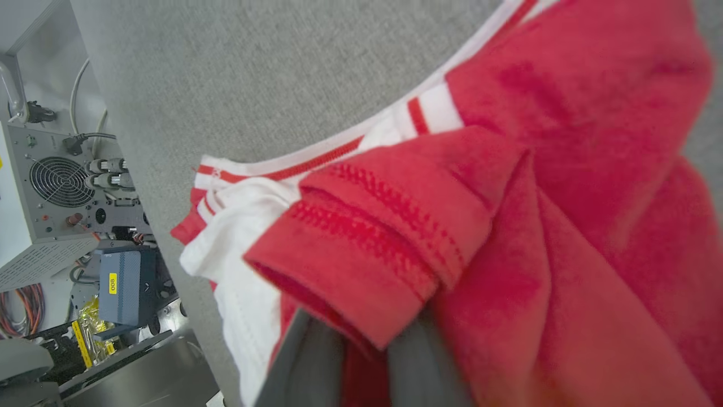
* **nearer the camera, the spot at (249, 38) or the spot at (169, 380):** spot at (249, 38)
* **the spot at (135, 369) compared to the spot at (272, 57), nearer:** spot at (272, 57)
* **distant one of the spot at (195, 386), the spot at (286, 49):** spot at (195, 386)
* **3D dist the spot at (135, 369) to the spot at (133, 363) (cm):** 0.7
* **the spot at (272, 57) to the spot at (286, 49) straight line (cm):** 0.8
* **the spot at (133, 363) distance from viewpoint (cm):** 28.2
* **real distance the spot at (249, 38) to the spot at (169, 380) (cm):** 36.0
